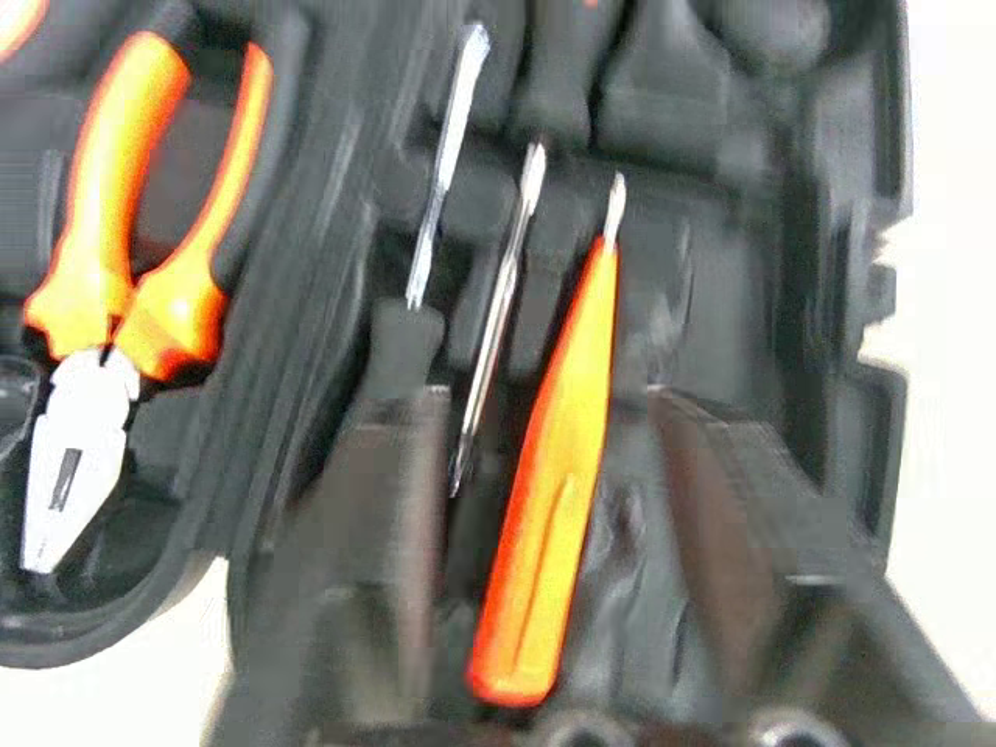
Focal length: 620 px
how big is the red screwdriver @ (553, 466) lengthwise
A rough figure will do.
110 mm
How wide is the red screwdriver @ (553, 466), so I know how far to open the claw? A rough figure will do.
18 mm
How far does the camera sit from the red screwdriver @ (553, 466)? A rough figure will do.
137 mm
